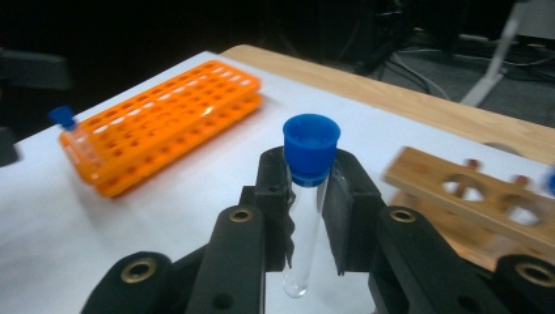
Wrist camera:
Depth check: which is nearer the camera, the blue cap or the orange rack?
The blue cap
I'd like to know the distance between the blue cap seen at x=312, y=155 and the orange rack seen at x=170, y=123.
31.3 cm
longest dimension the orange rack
24.2 cm
